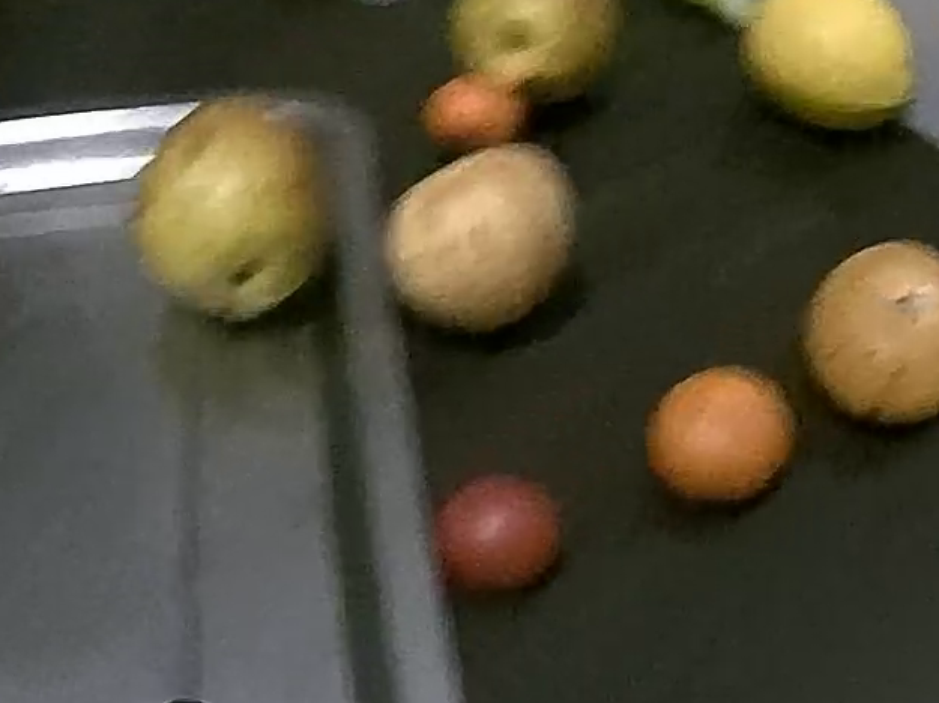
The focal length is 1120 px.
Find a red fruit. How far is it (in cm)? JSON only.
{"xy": [499, 531], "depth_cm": 23.2}
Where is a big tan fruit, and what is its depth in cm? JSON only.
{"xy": [897, 331], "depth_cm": 26.9}
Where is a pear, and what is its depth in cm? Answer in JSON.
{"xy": [531, 23], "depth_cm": 33.9}
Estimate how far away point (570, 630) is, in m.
0.24
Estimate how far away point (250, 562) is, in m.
0.24
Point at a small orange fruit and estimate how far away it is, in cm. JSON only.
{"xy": [475, 107], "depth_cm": 33.3}
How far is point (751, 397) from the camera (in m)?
0.26
